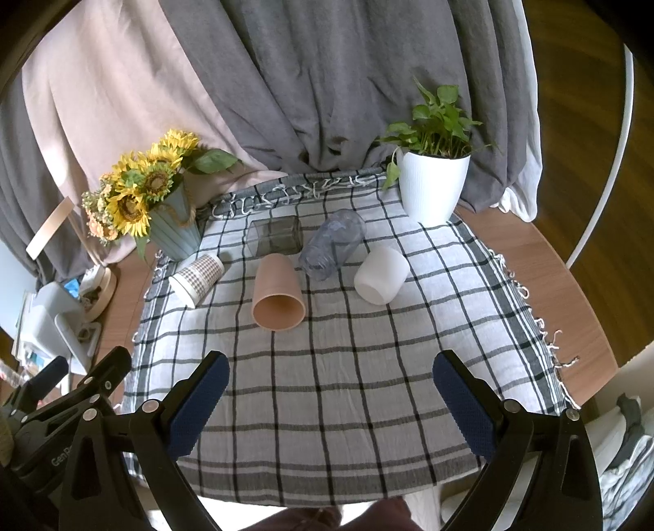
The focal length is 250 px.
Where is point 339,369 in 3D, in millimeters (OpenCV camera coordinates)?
(11, 117, 319)

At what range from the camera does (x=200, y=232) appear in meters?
0.562

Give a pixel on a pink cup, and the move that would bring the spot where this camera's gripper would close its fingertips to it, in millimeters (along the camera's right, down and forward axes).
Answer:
(278,292), offset (-68, -21, 188)

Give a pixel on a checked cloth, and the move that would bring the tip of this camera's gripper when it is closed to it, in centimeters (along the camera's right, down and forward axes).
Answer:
(348, 388), offset (2.1, 10.2, 17.2)

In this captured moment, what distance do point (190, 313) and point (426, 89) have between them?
0.635 m

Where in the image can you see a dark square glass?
[276,239]

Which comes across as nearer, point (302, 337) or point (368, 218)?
point (302, 337)

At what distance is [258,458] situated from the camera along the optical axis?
0.250m

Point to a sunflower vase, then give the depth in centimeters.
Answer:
(174,237), 45.9 centimeters

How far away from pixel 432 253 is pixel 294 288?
0.254 metres

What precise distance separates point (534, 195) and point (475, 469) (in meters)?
0.550

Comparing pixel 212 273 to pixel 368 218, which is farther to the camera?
pixel 368 218

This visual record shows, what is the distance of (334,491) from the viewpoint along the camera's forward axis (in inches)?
8.55

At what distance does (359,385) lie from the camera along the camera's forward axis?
0.302 metres

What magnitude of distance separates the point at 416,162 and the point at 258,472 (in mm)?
514

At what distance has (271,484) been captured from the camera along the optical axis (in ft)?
0.745

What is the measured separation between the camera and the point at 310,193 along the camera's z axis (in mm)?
583

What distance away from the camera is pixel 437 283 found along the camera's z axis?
1.256 ft

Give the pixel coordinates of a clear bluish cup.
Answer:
(333, 245)

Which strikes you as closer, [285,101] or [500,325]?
[500,325]

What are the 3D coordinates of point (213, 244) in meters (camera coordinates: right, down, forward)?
(-0.266, -0.082, 0.527)

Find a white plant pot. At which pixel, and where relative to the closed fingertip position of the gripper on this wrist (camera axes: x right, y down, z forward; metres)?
(433,190), offset (0.183, -0.197, 0.272)

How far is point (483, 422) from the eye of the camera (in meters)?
0.061
